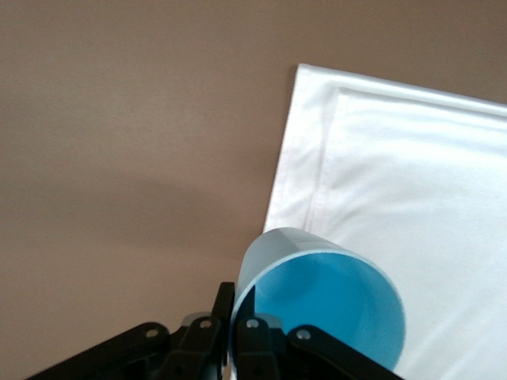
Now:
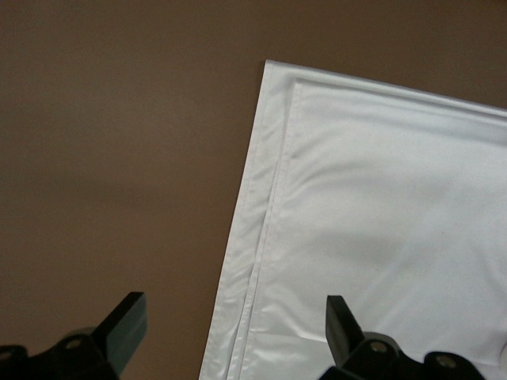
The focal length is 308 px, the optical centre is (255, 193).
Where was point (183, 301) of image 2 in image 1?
hidden
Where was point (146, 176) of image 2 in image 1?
[144, 214]
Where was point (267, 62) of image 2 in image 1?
[301, 66]
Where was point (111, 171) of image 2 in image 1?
[96, 208]
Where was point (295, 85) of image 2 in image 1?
[339, 96]
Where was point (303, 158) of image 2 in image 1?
[345, 189]
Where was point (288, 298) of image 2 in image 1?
hidden
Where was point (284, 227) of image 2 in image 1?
hidden
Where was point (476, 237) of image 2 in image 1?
out of view
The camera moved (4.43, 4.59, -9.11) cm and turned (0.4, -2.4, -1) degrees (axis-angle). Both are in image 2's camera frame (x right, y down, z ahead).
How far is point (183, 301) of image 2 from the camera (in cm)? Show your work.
In image 1: hidden, so can't triangulate
Depth ≈ 44.1 cm
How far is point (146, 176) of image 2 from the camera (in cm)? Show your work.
In image 1: (144, 214)
Lens distortion: small
Corrected for the turn = (144, 214) rotated by (-0.4, 2.4, 1) degrees = (158, 214)
Shift in y = 214 − 176 = 38 px
Pixels from centre = 214 − 193 = 21 px
Depth = (focal length × move down − pixels from centre × move ahead) / shift = (308 × 4.59 − 21 × (-9.11)) / 38 = (1413.72 − (-191.31)) / 38 = 1605.03 / 38 = 42.2 cm
